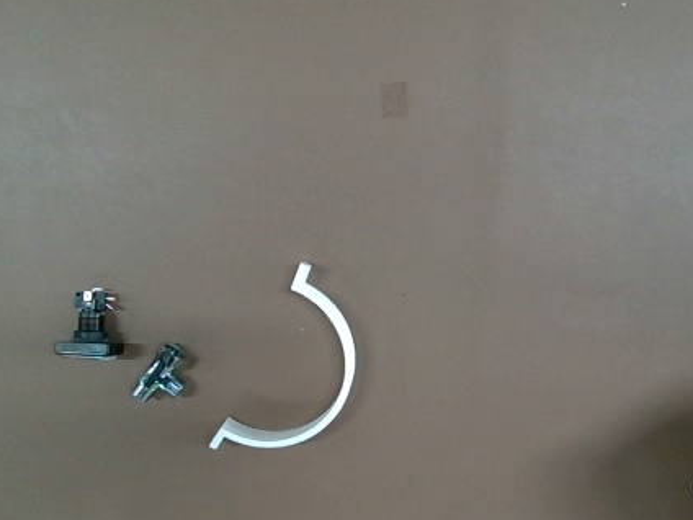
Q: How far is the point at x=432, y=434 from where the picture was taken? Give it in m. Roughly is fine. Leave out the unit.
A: 0.59
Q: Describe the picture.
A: A few separate hardware-like parts lie spread out on a plain brown surface, with a dark shadow in one corner.
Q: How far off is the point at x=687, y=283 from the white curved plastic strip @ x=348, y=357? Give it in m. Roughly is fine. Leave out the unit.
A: 0.32
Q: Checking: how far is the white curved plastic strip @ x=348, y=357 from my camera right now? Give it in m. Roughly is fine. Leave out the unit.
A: 0.58
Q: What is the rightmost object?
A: It is a white curved strip shaped like a half ring, with bent ends.
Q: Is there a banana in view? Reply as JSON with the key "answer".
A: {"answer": "no"}
